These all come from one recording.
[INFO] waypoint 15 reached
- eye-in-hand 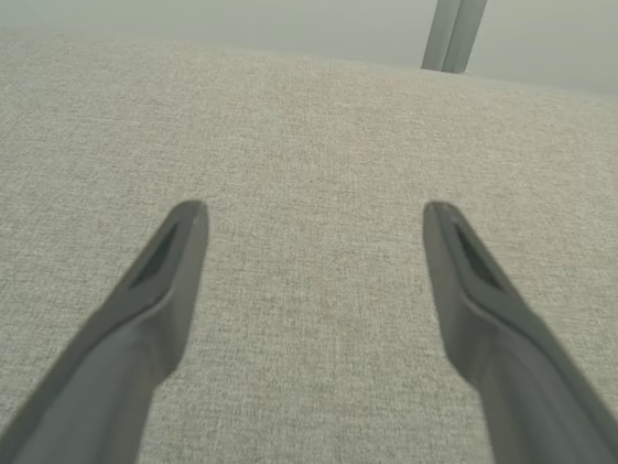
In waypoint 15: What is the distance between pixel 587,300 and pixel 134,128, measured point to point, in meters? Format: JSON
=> {"answer_m": 0.255}
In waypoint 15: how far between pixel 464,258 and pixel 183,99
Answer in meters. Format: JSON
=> {"answer_m": 0.295}
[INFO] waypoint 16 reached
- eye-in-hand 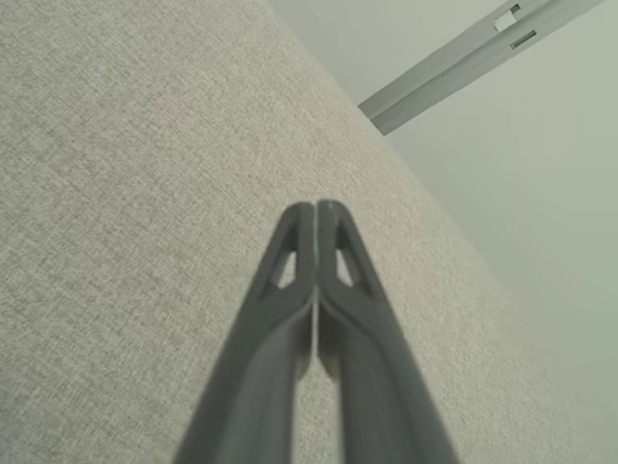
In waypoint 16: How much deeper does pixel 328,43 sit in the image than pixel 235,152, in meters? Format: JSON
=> {"answer_m": 0.468}
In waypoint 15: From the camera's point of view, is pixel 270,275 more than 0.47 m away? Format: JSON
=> {"answer": false}
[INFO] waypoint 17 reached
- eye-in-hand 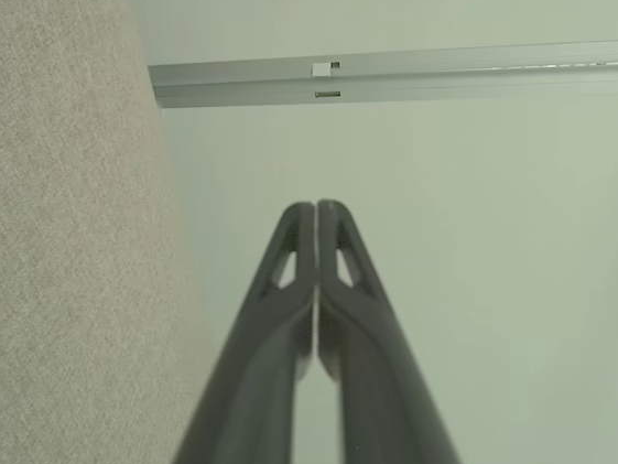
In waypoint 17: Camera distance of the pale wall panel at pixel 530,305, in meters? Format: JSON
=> {"answer_m": 0.908}
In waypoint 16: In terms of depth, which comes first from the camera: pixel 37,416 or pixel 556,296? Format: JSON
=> {"answer": "pixel 37,416"}
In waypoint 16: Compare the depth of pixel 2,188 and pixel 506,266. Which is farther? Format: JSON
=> {"answer": "pixel 506,266"}
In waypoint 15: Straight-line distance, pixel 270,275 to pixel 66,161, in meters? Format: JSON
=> {"answer_m": 0.134}
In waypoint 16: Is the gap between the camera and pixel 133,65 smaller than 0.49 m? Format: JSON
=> {"answer": true}
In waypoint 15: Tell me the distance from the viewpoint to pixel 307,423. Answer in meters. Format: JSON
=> {"answer_m": 0.192}
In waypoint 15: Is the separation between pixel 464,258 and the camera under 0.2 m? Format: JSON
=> {"answer": true}
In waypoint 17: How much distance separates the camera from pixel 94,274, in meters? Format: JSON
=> {"answer_m": 0.281}
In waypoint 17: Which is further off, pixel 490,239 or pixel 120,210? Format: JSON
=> {"answer": "pixel 490,239"}
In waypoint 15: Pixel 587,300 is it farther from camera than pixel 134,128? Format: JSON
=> {"answer": false}
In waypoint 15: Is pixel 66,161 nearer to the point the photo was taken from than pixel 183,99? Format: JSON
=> {"answer": true}
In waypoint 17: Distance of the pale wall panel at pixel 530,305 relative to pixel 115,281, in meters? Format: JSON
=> {"answer_m": 0.773}
